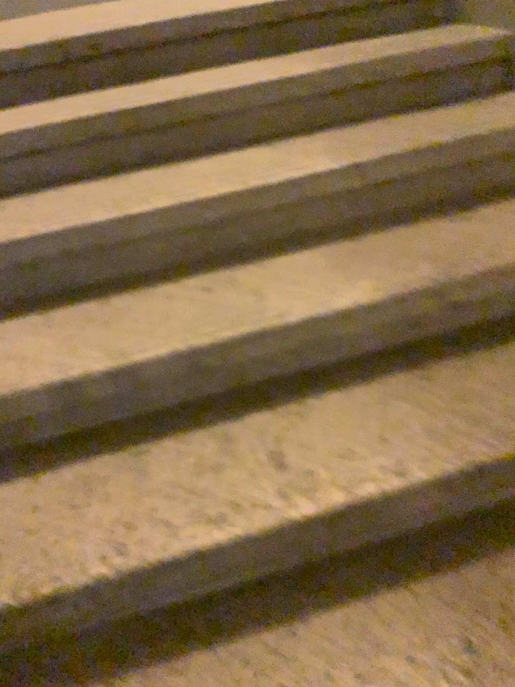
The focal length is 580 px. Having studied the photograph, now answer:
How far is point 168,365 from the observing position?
1.08m

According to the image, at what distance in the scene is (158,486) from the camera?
3.26ft

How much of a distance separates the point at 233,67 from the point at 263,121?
22cm

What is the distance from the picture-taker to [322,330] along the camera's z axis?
45.3 inches

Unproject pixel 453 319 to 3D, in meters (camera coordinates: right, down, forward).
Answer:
(0.42, -0.04, 1.25)

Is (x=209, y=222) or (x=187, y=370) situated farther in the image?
(x=209, y=222)

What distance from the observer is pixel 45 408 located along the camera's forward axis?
1105 mm

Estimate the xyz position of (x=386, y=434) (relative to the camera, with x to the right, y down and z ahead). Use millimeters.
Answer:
(230, 174, 1026)

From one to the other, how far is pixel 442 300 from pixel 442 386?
0.69 ft

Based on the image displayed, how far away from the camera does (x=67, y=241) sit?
130cm

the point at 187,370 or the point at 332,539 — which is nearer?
the point at 332,539

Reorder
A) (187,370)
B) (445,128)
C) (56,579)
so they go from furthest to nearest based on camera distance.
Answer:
(445,128)
(187,370)
(56,579)

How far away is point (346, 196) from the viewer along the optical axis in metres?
1.42

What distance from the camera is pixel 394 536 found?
39.1 inches

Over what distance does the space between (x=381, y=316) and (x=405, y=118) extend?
26.2 inches

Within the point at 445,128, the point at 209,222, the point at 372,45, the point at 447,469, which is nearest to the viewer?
the point at 447,469

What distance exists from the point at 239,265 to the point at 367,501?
62cm

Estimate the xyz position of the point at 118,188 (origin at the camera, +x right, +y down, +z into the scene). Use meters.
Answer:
(-0.33, -0.36, 1.40)

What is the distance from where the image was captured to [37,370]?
1.07 m

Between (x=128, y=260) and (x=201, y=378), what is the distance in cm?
38

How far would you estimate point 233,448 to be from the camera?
1046mm

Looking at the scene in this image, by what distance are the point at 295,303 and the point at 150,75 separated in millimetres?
1018

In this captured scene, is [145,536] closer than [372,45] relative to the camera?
Yes
